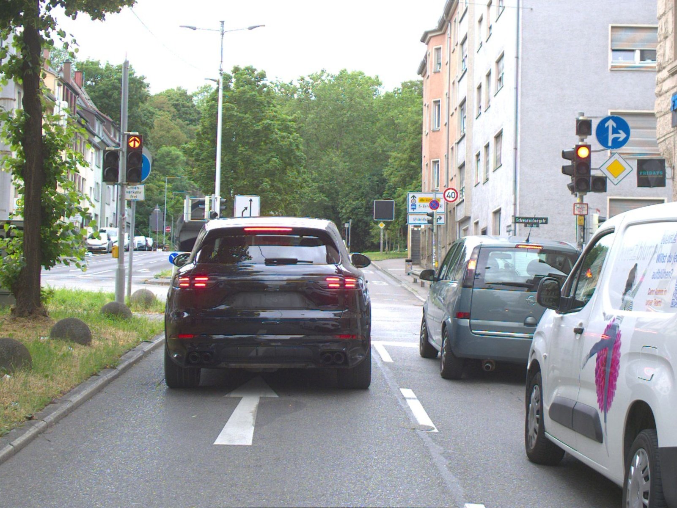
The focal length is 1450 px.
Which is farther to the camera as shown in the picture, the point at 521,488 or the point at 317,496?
the point at 521,488

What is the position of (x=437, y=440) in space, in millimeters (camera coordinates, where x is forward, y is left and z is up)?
(10909, -745, -1391)

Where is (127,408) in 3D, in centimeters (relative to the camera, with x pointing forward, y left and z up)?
(1274, 185, -135)

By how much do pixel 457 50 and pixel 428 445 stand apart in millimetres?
64146

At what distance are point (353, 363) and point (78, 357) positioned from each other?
3.25m

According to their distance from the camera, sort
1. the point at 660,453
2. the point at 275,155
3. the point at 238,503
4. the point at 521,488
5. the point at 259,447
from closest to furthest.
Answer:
1. the point at 660,453
2. the point at 238,503
3. the point at 521,488
4. the point at 259,447
5. the point at 275,155

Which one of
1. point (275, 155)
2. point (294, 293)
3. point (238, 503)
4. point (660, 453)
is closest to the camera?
point (660, 453)

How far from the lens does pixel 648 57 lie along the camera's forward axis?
4547 centimetres

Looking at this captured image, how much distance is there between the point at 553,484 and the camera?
30.9 ft

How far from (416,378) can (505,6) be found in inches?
1554

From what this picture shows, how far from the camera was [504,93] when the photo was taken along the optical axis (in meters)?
52.8

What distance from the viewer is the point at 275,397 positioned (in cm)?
1340

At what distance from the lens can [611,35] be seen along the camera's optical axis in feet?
149

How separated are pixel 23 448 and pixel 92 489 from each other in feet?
4.21

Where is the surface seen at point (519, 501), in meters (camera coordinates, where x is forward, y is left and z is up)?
(8.66, -1.08, -1.46)

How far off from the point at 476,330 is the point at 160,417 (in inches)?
178

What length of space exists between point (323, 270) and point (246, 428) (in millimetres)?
2198

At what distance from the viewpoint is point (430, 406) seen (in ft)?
42.8

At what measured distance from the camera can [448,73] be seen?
74.0m

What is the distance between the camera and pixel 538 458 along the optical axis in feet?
34.3

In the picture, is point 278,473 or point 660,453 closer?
point 660,453

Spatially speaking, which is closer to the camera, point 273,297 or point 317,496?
point 317,496

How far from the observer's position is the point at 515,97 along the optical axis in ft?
165
